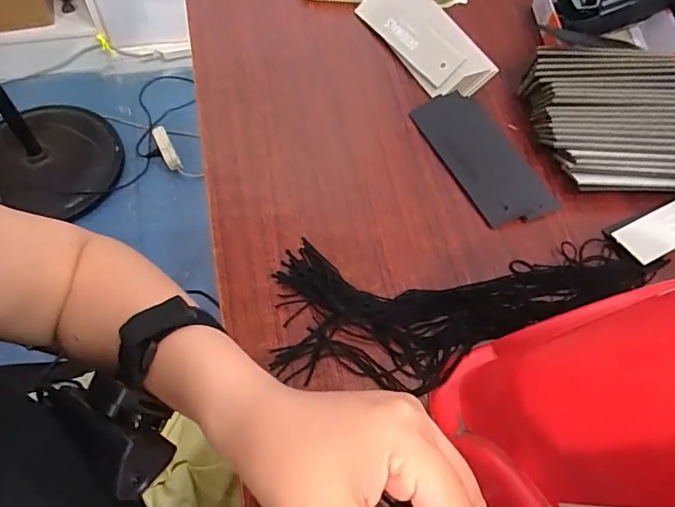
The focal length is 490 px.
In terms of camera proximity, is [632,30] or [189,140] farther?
[189,140]

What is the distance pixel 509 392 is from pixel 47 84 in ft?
5.38

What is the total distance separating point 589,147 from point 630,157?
0.03m

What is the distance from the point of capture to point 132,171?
1297mm

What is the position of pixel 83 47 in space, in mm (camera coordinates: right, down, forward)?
(-740, -597, 1418)

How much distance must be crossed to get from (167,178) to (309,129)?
998 mm

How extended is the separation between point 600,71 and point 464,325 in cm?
25.3

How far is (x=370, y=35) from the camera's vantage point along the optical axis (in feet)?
1.58

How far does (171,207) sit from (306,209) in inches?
39.43

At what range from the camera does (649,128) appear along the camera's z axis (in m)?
0.42

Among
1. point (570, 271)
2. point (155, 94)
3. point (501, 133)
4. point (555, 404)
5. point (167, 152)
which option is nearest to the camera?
point (555, 404)

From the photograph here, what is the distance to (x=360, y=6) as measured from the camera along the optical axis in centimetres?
48.9

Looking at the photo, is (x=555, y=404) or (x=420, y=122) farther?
(x=420, y=122)

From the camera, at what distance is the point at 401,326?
1.081ft

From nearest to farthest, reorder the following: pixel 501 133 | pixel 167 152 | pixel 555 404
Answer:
pixel 555 404 < pixel 501 133 < pixel 167 152

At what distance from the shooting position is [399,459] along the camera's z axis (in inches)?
6.52

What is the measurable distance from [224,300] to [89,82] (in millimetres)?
1434

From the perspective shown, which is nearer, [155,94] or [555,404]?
[555,404]

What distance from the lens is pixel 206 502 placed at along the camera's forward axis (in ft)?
1.38

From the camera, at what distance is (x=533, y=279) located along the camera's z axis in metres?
0.36

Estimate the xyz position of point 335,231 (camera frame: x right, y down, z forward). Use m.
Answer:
(-0.002, -0.016, 0.370)

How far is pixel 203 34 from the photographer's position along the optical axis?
476 mm

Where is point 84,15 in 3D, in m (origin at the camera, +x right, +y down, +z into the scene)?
(-0.766, -0.716, 1.477)
